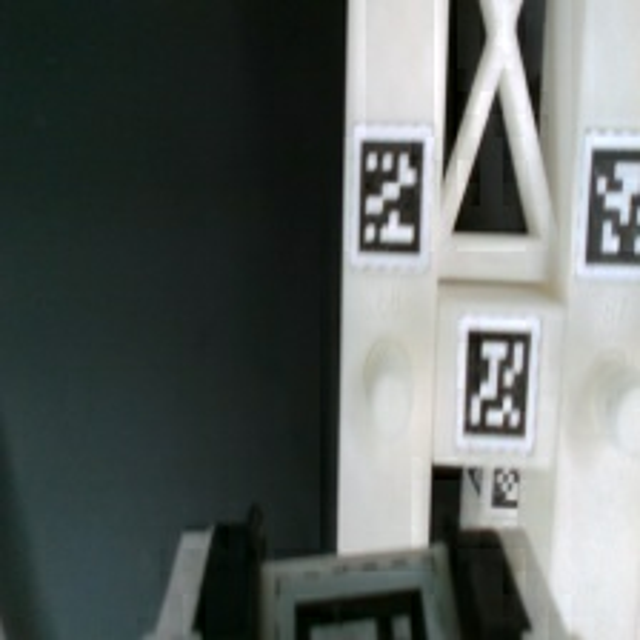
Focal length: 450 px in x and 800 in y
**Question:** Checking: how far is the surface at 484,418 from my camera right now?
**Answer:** 15.1 centimeters

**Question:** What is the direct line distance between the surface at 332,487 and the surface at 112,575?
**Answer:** 13.9 centimeters

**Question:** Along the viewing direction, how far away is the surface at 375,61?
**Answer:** 14.2 centimeters

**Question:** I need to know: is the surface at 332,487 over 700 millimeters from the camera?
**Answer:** no

